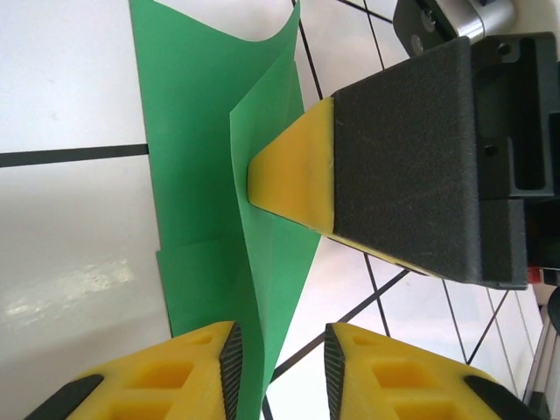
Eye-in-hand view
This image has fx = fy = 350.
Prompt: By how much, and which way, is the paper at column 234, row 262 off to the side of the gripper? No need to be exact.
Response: 20 mm left

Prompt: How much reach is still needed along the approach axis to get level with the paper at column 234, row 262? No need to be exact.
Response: 47 mm

